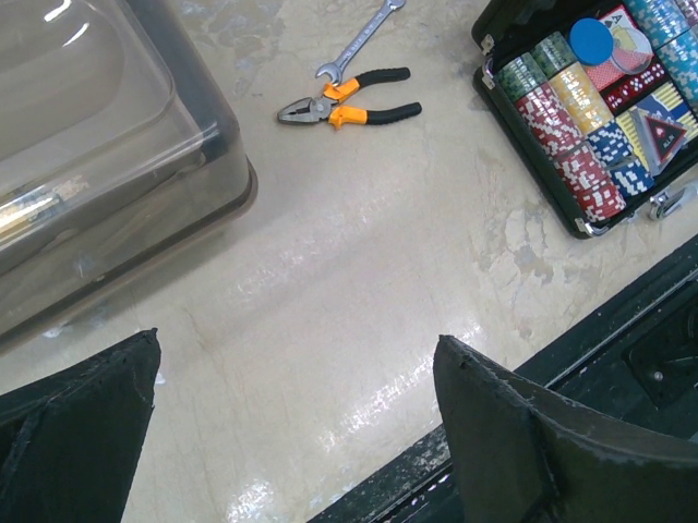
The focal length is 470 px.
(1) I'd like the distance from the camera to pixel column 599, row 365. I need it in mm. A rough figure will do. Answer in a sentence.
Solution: The camera depth at pixel column 599, row 365 is 491 mm.
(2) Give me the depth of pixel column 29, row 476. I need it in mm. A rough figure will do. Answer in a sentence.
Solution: Pixel column 29, row 476 lies at roughly 76 mm from the camera.
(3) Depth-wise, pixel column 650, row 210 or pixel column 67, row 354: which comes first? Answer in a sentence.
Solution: From the camera's viewpoint, the closer of pixel column 650, row 210 and pixel column 67, row 354 is pixel column 67, row 354.
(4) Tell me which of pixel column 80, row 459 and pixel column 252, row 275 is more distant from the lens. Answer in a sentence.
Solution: For pixel column 80, row 459 versus pixel column 252, row 275, the deeper object is pixel column 252, row 275.
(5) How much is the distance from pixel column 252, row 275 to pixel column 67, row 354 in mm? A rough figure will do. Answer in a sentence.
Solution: Pixel column 252, row 275 and pixel column 67, row 354 are 168 mm apart.
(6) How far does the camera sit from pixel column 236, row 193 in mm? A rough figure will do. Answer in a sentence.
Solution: From where the picture was taken, pixel column 236, row 193 is about 297 mm away.
